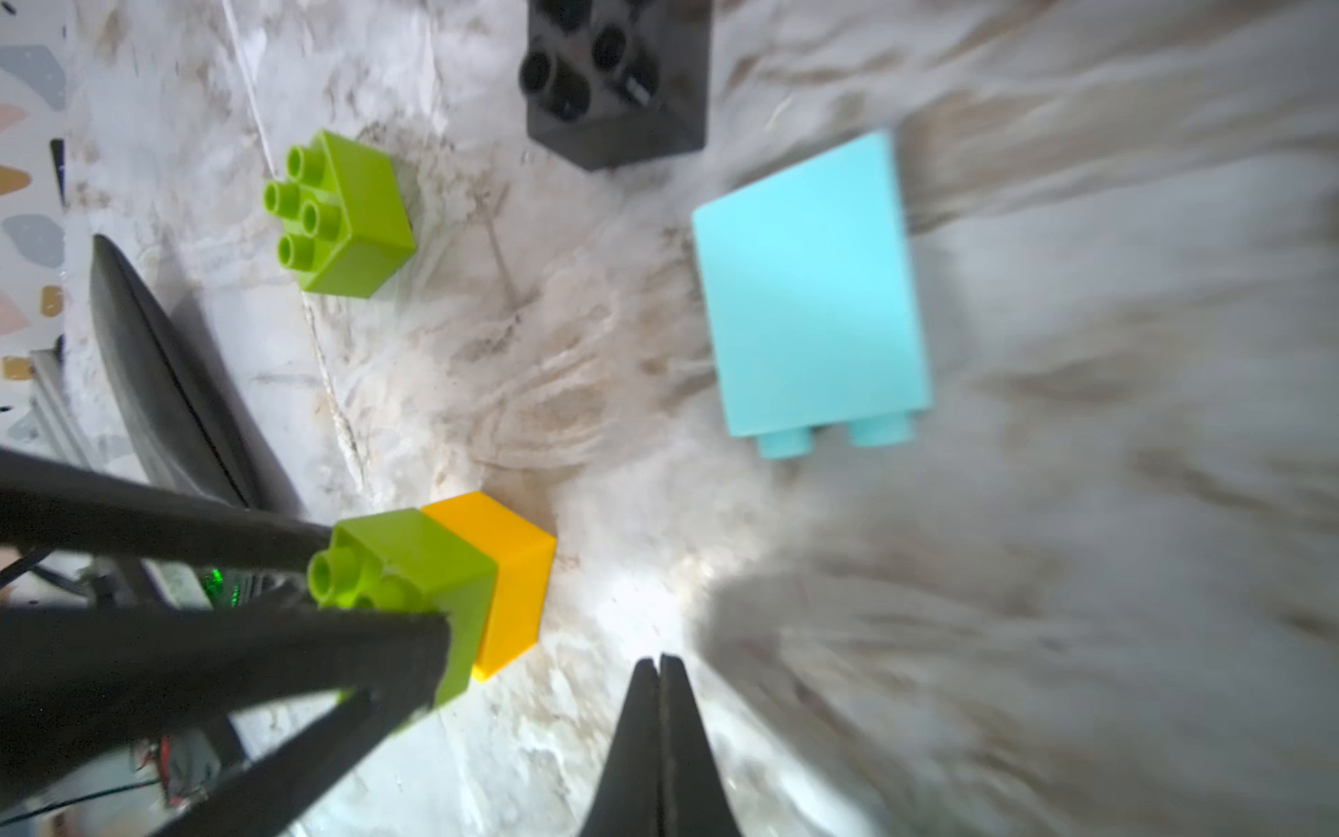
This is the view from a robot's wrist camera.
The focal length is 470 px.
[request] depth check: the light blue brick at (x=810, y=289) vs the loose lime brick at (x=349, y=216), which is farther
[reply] The loose lime brick.
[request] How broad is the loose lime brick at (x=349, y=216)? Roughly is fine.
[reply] Around 4 cm.
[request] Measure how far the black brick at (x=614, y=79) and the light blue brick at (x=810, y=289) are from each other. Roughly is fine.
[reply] Around 5 cm.
